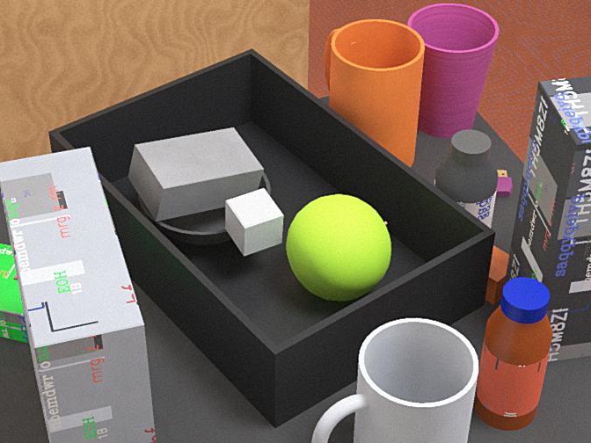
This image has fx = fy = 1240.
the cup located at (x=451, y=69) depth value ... 105 cm
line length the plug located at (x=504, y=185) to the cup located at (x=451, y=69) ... 11 cm
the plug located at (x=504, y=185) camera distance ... 104 cm
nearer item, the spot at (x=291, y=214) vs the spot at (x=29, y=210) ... The spot at (x=29, y=210)
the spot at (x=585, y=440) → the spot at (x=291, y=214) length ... 31 cm
